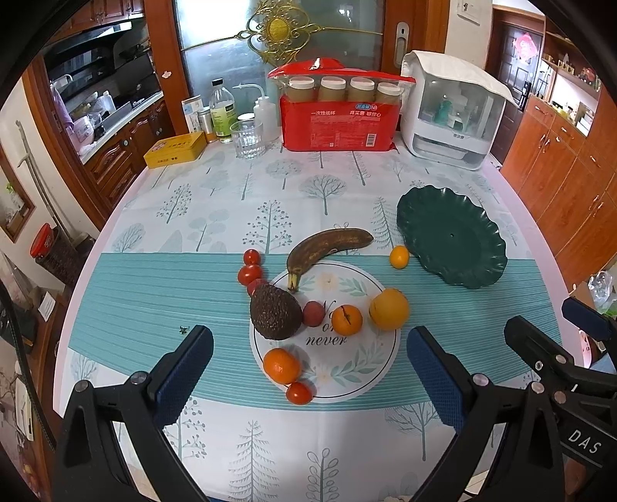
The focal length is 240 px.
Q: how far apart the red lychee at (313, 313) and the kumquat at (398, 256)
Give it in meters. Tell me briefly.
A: That's roughly 0.154 m.
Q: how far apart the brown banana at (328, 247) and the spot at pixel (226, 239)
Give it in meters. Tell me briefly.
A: That's roughly 0.177 m.
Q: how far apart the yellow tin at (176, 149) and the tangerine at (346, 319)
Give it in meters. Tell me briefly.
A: That's roughly 0.613 m.
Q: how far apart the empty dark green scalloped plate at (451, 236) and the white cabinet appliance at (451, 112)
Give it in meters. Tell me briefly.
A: That's roughly 0.337 m.
